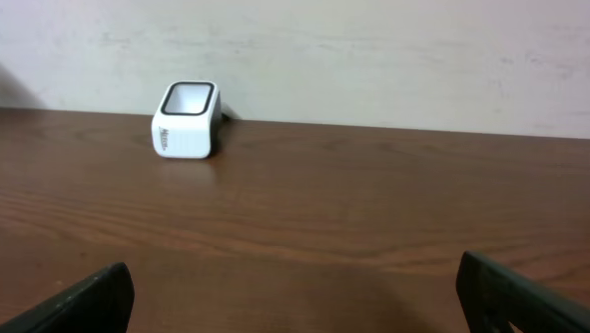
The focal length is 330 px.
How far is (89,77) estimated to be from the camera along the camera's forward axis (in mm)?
619

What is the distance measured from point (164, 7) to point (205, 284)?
474mm

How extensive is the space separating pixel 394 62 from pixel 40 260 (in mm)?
557

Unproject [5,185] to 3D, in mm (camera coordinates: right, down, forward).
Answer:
(-391, 26, 424)

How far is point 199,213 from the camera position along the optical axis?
383mm

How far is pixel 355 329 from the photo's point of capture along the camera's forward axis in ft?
0.855

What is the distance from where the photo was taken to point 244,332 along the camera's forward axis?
0.841ft

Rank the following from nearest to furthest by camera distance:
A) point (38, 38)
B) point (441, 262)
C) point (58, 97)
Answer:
point (441, 262), point (38, 38), point (58, 97)

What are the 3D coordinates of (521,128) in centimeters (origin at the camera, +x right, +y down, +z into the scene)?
(40.9, -6.9, 59.1)

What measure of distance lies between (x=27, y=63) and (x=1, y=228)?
42.7 centimetres

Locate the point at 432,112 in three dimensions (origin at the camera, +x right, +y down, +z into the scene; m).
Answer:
(0.249, -0.097, 0.591)

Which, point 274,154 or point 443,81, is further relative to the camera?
point 443,81

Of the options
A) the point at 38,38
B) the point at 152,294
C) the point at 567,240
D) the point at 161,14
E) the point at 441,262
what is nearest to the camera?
the point at 152,294

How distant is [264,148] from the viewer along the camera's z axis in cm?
52.8

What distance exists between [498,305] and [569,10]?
0.617 meters

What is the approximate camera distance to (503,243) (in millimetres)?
349

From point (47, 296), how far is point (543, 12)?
72.9 centimetres

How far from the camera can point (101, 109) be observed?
25.61 inches

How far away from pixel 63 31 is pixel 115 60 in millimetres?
101

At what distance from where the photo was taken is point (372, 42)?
542mm

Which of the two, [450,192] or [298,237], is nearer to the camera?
[298,237]

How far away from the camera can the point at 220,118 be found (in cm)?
55.6

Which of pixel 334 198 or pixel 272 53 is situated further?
pixel 272 53
